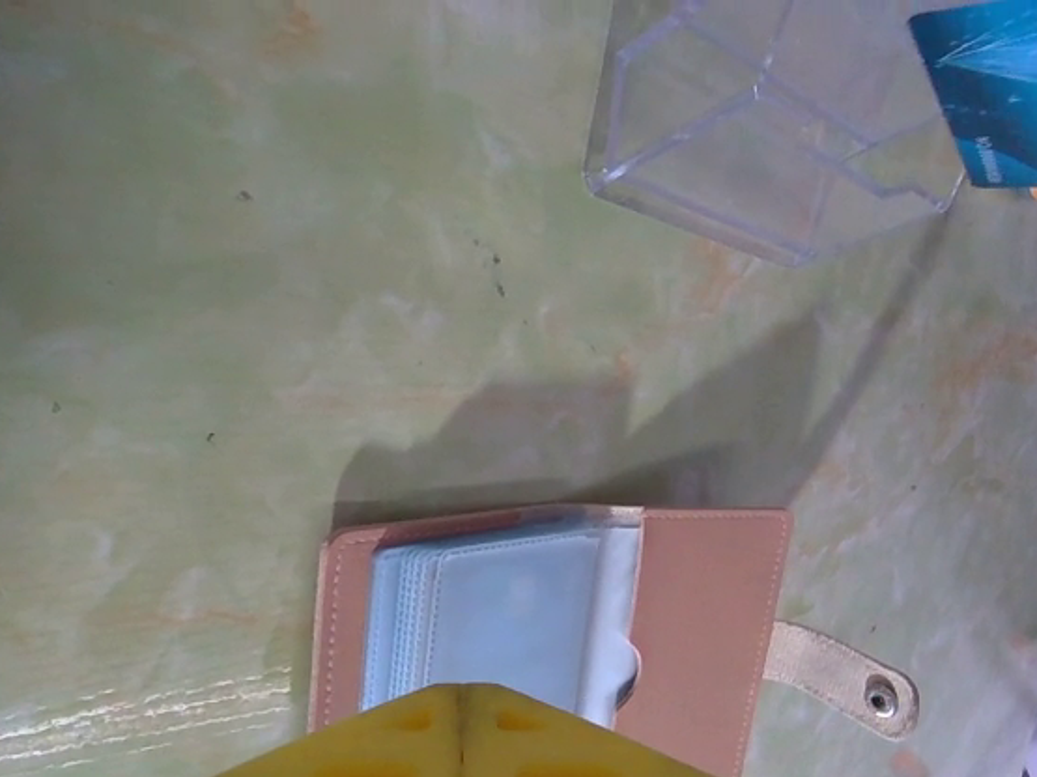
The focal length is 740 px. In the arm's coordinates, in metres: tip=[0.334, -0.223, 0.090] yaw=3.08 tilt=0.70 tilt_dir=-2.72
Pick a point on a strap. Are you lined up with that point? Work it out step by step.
Strap: pixel (809, 662)
Spot straight below the gripper: (246, 525)
Offset right in the picture ≈ 0.165 m
Offset up in the picture ≈ -0.064 m
Picture right, in the arm's axes = (cos(yaw), sin(yaw)) = (cos(3.08), sin(3.08)) = (-0.998, 0.062)
Picture up, in the arm's axes = (-sin(yaw), cos(yaw)) = (-0.062, -0.998)
Move = offset right × picture right + offset up × picture up = 0.165 × (-0.998, 0.062) + (-0.064) × (-0.062, -0.998) = (-0.161, 0.074) m
New position = tip + move = (0.334, -0.223) + (-0.161, 0.074) = (0.173, -0.149) m
Length of the move = √((-0.161)² + 0.074²) = 0.177 m
Lined up (within 0.02 m)? 0.177 ≥ 0.02, so no
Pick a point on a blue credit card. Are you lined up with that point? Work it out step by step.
Blue credit card: pixel (987, 55)
Spot straight below the gripper: (246, 525)
Offset right in the picture ≈ 0.130 m
Offset up in the picture ≈ 0.098 m
Picture right, in the arm's axes = (cos(yaw), sin(yaw)) = (cos(3.08), sin(3.08)) = (-0.998, 0.062)
Picture up, in the arm's axes = (-sin(yaw), cos(yaw)) = (-0.062, -0.998)
Move = offset right × picture right + offset up × picture up = 0.130 × (-0.998, 0.062) + 0.098 × (-0.062, -0.998) = (-0.136, -0.090) m
New position = tip + move = (0.334, -0.223) + (-0.136, -0.090) = (0.198, -0.313) m
Length of the move = √((-0.136)² + (-0.090)²) = 0.163 m
Lined up (within 0.02 m)? 0.163 ≥ 0.02, so no
